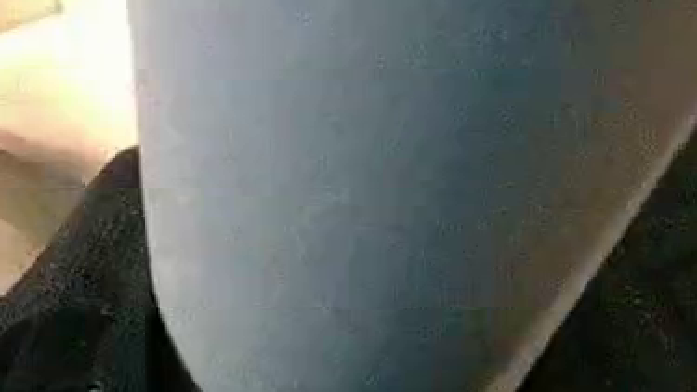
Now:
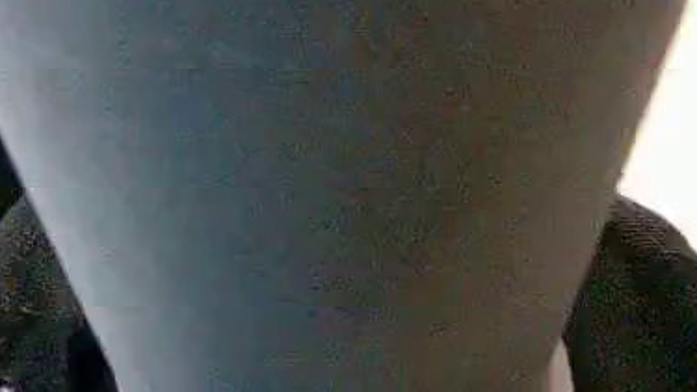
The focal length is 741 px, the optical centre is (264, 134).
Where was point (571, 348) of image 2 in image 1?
on the gripper
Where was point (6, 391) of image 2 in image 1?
on the gripper
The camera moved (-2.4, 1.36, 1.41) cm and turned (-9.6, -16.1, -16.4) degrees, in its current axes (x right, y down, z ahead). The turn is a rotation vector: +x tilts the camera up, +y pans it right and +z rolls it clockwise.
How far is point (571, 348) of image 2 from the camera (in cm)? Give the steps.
Match in image 1: it moves with the camera, so can't triangulate
Depth by eye ≈ 7.5 cm
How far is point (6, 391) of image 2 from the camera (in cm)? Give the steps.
Match in image 1: it moves with the camera, so can't triangulate
Depth by eye ≈ 6.6 cm
